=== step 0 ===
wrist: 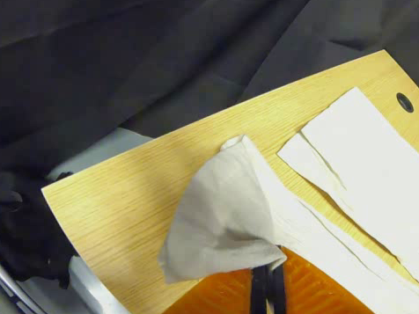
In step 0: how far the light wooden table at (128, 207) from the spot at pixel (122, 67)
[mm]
476 mm
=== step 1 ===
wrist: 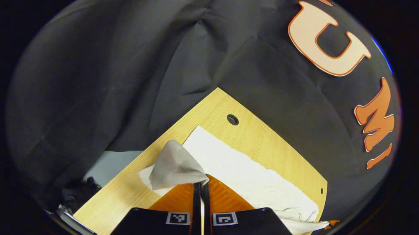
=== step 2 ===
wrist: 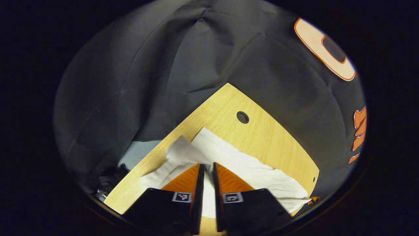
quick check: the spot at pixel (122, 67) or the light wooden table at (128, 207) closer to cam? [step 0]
The light wooden table at (128, 207)
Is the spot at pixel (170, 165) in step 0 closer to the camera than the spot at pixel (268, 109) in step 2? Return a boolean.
True
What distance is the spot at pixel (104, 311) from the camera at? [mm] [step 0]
641 mm
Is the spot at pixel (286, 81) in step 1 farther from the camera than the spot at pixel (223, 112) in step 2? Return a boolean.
True
